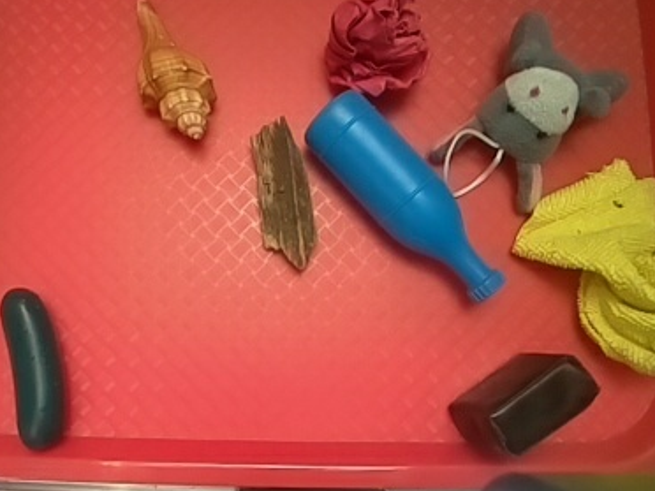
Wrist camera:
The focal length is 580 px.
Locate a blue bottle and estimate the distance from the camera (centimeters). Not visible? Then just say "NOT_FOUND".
(402, 196), 27.1 cm

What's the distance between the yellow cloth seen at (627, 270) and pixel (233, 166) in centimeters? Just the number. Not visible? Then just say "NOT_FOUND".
18.5

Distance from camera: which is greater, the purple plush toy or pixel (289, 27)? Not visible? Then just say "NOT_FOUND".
NOT_FOUND

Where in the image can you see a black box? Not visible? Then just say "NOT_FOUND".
(522, 400)

